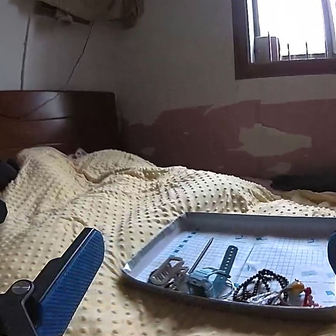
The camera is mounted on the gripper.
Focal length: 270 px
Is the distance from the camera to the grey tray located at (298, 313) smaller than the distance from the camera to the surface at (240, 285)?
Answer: Yes
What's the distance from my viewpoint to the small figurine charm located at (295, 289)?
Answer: Around 315 mm
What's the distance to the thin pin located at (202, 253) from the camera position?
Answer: Around 480 mm
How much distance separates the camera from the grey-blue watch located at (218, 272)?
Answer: Around 373 mm
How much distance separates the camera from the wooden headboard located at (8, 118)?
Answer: Around 1181 mm
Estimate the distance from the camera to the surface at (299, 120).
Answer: Around 1134 mm
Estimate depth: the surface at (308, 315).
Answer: Around 261 mm
